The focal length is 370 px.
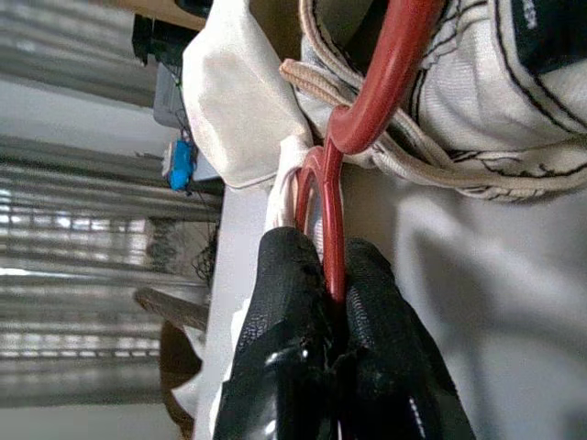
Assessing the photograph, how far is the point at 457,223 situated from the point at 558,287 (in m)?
0.040

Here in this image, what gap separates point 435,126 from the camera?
0.102 meters

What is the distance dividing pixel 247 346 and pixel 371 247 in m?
0.041

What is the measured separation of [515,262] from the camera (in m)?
0.112

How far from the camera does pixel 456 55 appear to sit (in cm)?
8.3

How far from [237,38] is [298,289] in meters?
0.121

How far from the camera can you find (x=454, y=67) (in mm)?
84

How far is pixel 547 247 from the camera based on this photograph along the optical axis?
104 mm

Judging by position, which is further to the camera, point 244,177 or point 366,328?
point 244,177

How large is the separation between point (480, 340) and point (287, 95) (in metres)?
0.124

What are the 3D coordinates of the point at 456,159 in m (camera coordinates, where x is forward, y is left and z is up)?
(0.107, -0.048, 0.016)

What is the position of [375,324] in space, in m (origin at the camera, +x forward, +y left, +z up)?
(0.063, -0.014, -0.019)

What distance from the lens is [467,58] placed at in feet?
0.253

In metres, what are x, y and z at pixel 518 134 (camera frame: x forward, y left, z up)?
(0.081, -0.050, 0.018)

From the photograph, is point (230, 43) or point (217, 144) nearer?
point (230, 43)

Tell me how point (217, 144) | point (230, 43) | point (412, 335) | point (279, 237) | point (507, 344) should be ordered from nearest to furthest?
1. point (412, 335)
2. point (279, 237)
3. point (507, 344)
4. point (230, 43)
5. point (217, 144)

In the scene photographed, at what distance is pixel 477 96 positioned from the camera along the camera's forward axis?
0.261 ft

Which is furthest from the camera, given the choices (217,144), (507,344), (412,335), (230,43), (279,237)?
(217,144)

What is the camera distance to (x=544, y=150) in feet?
0.306

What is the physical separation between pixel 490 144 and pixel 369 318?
6.1 centimetres

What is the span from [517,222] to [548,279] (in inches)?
0.74

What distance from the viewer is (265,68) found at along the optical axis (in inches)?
6.17
